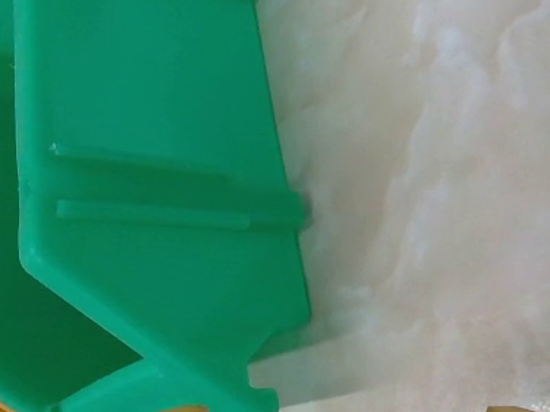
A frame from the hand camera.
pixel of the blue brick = Can't see any blue brick.
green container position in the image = 125,153
